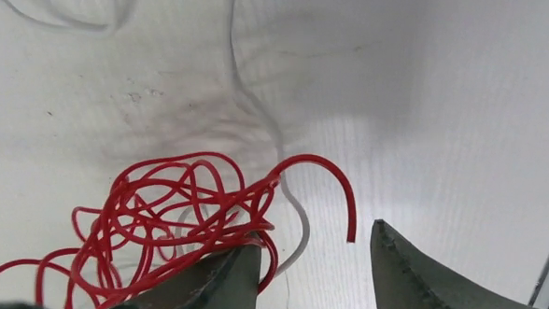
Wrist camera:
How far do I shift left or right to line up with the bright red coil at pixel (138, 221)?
left: 3.3 inches
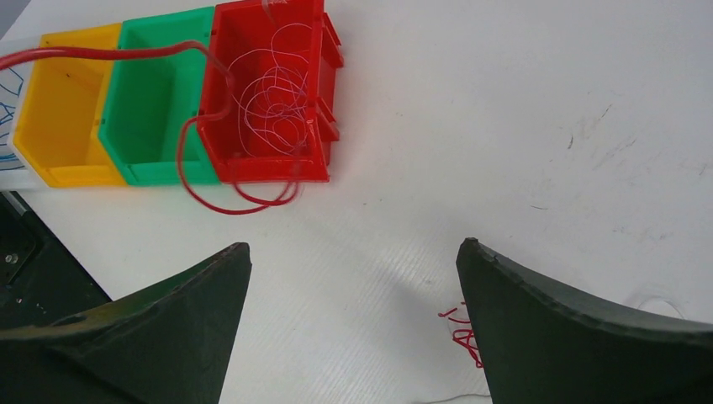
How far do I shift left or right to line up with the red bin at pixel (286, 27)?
left: 2.9 inches
